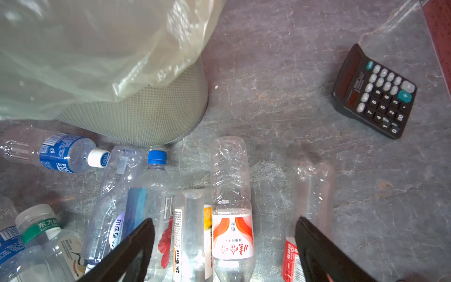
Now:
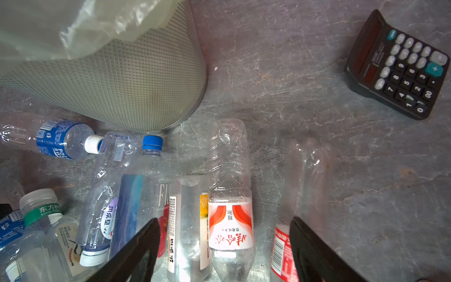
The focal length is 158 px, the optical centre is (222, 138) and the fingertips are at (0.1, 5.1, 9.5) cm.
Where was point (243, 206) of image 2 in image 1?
[244, 218]
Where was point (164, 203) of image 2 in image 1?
[169, 215]
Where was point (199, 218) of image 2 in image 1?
[202, 229]
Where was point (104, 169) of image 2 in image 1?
[113, 183]
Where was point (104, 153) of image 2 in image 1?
[109, 167]
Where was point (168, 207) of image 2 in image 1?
[173, 219]
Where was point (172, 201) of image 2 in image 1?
[177, 214]
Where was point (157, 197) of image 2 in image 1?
[161, 210]
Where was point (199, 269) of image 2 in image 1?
[204, 278]
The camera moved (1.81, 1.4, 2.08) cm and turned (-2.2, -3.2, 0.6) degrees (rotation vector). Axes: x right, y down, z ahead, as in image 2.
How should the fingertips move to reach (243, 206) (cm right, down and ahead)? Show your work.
Same point in image 1: (244, 218)
Lens distortion: small, but non-square pixels can throw off triangulation
Estimated depth ~ 19.9 cm
Right of the camera ~ 2.6 cm
Down from the camera ~ 8.0 cm
From the fingertips = (right, down, depth) - fingertips = (2.6, 8.0, 19.9) - (0.1, 5.1, 9.5) = (2.5, 2.9, 10.4) cm
Between the fingers? no
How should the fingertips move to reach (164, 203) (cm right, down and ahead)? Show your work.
Same point in image 1: (169, 215)
Lens distortion: small
Corrected for the turn = (169, 215) rotated by (2.2, 3.2, -0.6) degrees = (180, 207)
Disparity in x = 180 - 164 = 16 px
Pixels from centre = 180 - 222 = -42 px
Depth = (focal length * move right - pixels from centre * move ahead) / disparity = (158 * 1.81 - (-42) * 2.08) / 16 = (285.98 - (-87.36)) / 16 = 373.34 / 16 = 23.3 cm
Right of the camera ~ -8.6 cm
Down from the camera ~ 8.9 cm
From the fingertips = (right, down, depth) - fingertips = (-8.6, 8.9, 23.3) - (0.1, 5.1, 9.5) = (-8.7, 3.8, 13.8) cm
Between the fingers? no
